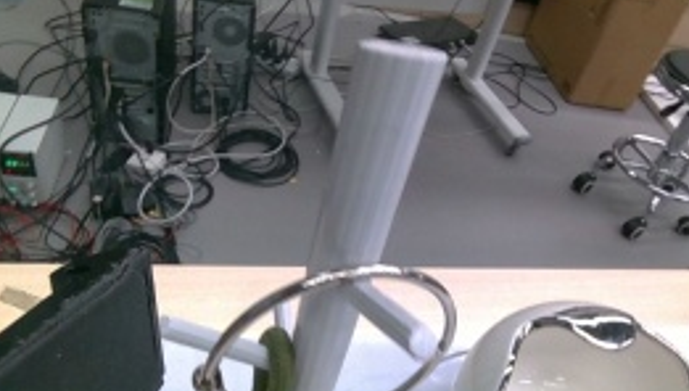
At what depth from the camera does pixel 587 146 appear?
201.6 cm

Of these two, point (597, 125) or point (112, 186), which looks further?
point (597, 125)

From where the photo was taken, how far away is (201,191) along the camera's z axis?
4.664ft

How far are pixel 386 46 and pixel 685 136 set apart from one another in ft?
5.976

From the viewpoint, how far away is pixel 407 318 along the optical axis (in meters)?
0.129

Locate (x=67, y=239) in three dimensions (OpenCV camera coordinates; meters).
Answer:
(-0.585, 0.094, 1.238)

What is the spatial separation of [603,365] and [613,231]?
1506mm

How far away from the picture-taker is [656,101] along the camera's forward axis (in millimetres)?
2334

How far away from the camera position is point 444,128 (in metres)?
1.907

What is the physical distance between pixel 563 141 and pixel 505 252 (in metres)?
0.711

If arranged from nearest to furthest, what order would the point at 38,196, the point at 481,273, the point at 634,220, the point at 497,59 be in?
the point at 481,273 < the point at 38,196 < the point at 634,220 < the point at 497,59

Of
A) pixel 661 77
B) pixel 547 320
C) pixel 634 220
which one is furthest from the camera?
pixel 634 220

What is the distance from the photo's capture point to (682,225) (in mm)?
1707

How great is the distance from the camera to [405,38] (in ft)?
7.406

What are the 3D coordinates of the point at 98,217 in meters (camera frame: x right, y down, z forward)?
(-0.537, 0.051, 1.285)

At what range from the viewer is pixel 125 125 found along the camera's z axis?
4.833ft

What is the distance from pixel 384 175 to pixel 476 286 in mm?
348

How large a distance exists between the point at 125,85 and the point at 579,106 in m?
1.672

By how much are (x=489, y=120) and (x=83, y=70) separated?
1.286 m

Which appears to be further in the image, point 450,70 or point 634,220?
point 450,70

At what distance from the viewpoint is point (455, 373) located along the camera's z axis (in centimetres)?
36.2

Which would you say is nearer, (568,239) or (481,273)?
(481,273)

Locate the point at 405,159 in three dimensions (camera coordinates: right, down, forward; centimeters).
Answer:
(1.5, -0.9, 14.2)
